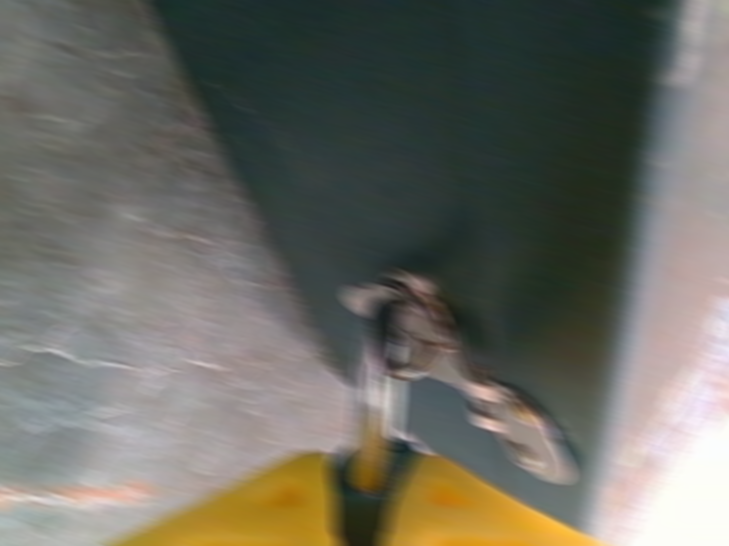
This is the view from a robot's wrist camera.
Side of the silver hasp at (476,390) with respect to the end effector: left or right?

right

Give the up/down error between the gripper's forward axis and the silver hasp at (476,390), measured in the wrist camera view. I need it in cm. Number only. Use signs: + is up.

0.7

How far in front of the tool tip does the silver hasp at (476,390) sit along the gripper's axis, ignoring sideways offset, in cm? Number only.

1.5

